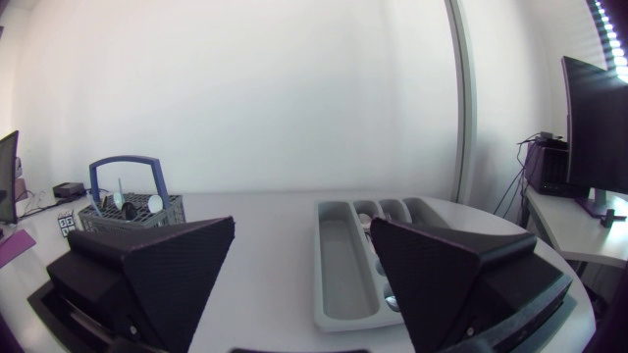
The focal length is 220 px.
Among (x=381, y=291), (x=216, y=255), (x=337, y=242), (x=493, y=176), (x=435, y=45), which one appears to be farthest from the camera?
(x=493, y=176)

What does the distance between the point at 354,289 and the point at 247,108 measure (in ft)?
2.188

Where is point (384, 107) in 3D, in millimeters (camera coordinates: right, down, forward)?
(296, -217, 779)

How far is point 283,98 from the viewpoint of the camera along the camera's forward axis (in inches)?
29.85

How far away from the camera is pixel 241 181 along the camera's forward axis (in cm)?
80.8

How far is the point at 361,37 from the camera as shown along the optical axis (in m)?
0.723

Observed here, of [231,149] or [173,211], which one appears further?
[231,149]

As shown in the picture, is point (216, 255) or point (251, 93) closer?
point (216, 255)

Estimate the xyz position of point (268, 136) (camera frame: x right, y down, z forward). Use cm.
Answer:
(-13.0, -10.1, 78.2)

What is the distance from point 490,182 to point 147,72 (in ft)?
5.509

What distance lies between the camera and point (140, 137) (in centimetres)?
75.4

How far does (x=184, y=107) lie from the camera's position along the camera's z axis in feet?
2.443

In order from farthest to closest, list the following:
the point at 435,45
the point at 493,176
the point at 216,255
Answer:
the point at 493,176 → the point at 435,45 → the point at 216,255

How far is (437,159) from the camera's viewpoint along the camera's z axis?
2.712 feet

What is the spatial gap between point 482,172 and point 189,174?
131.3cm

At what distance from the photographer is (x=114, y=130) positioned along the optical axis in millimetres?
738

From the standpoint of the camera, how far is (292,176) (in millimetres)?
813

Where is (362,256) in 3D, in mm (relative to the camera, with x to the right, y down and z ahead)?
(97, 153, 344)

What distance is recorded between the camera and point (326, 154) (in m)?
0.803

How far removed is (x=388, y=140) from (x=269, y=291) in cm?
68.5

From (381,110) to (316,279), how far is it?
674mm

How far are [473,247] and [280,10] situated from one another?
2.939 feet

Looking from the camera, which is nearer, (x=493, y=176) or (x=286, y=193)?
(x=286, y=193)
